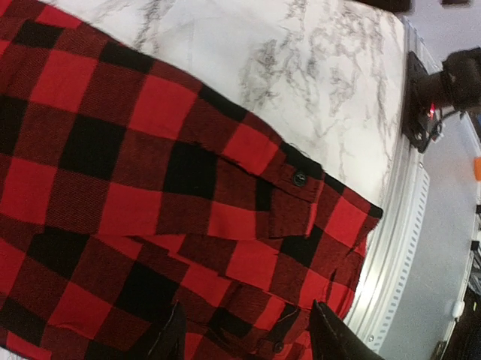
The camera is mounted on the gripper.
Question: If the flannel located at (151, 196) is struck on the side facing toward the dark button located at (299, 179), which way does it get knocked from the camera's view, left or right?
Answer: left

Question: Relative to the gripper in the camera image, which side does the dark button located at (299, 179) occupy, left or right?
Answer: right

